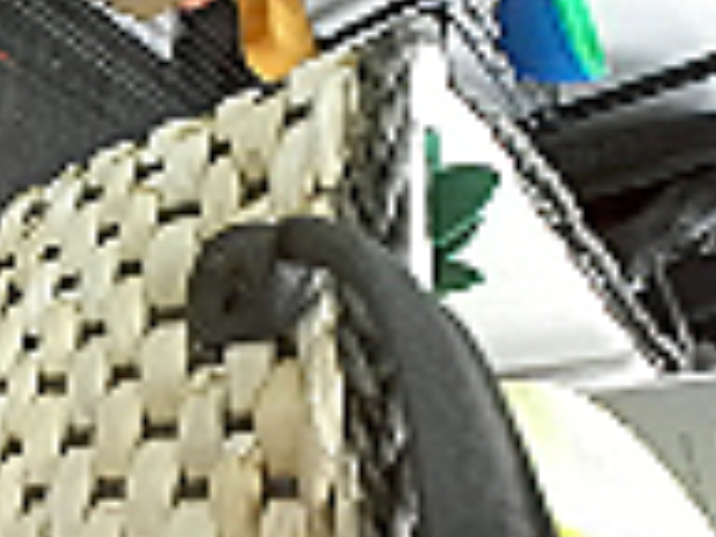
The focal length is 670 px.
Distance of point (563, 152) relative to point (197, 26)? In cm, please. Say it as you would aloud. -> seventy-one centimetres
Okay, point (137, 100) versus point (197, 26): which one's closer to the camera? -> point (137, 100)
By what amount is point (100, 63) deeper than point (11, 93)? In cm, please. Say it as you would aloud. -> sixteen centimetres
